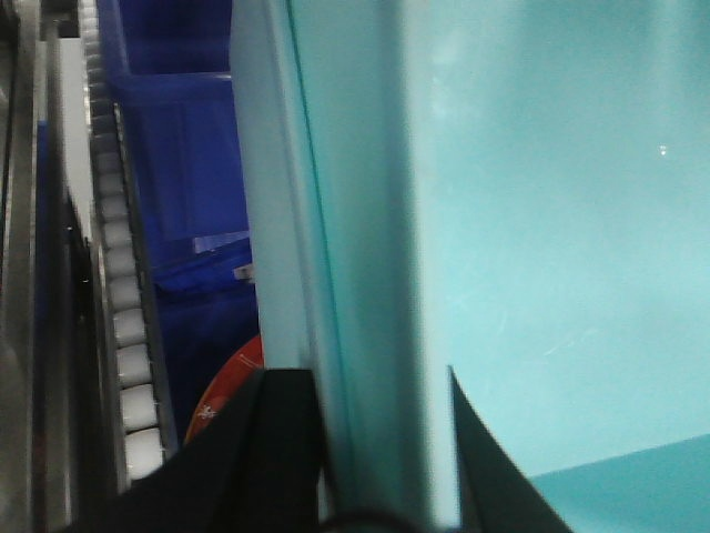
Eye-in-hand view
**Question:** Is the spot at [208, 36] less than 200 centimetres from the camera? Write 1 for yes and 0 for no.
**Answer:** 1

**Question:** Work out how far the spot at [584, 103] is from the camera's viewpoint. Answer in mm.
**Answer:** Looks like 210 millimetres.

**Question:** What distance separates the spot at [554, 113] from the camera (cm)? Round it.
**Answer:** 20 centimetres or so.

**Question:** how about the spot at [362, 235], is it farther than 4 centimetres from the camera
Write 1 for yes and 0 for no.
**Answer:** 1

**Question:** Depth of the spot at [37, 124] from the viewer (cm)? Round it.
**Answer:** Around 49 centimetres.

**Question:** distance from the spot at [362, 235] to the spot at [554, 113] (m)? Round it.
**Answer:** ~0.15 metres

